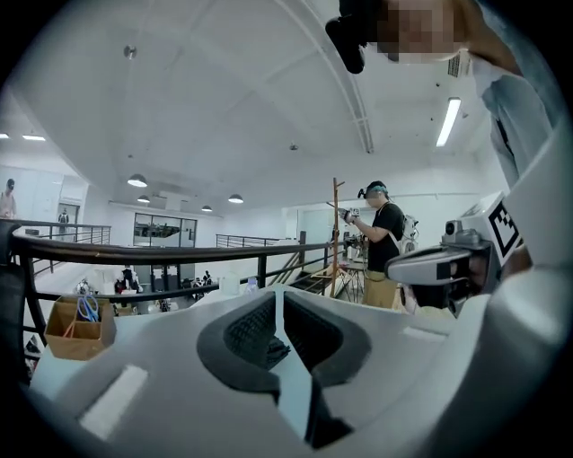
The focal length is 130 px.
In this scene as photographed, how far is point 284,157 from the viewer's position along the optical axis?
395.1 centimetres

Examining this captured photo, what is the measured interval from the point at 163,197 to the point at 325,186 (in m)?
6.285

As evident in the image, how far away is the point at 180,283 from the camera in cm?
614.0

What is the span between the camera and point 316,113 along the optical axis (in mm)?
2230

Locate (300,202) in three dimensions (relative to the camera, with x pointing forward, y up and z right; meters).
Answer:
(4.306, 0.856, 0.449)

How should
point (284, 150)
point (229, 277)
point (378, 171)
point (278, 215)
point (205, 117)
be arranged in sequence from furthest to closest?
point (278, 215) → point (284, 150) → point (378, 171) → point (205, 117) → point (229, 277)

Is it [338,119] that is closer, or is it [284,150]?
[338,119]

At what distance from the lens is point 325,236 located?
5.334 m

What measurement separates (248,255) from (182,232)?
6503mm

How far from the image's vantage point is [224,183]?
5.440m

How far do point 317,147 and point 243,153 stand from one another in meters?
2.155

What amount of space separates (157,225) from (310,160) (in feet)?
22.228

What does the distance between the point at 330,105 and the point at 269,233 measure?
4.394 m

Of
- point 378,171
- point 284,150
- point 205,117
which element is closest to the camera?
point 205,117

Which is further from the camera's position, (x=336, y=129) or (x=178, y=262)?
(x=336, y=129)

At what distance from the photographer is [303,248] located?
4.822 feet

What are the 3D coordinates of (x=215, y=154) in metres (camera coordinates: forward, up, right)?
(3.487, 2.266, -2.148)

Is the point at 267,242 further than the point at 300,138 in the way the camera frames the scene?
Yes

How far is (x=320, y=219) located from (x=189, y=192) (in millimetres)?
5830

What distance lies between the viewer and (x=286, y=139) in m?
3.118

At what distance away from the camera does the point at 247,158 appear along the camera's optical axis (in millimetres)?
3911

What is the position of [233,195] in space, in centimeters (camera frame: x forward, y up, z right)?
(436.8, 115.1, -182.3)

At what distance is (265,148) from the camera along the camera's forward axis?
3.482 metres
